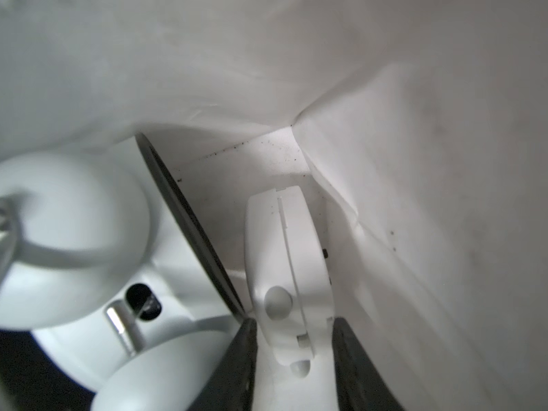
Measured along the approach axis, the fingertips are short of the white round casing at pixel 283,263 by 0.03 meters.
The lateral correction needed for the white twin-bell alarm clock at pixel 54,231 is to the left.
